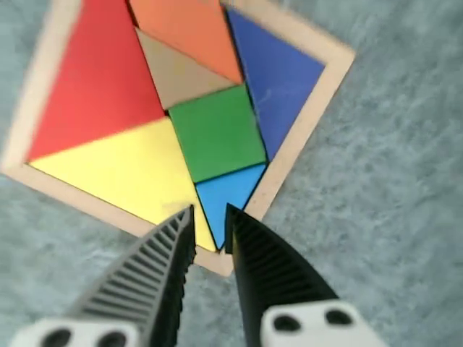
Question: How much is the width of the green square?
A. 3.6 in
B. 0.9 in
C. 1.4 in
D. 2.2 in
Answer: C

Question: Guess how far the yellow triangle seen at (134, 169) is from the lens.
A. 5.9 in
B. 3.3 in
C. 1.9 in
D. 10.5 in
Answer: A

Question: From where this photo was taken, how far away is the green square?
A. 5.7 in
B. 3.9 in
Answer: A

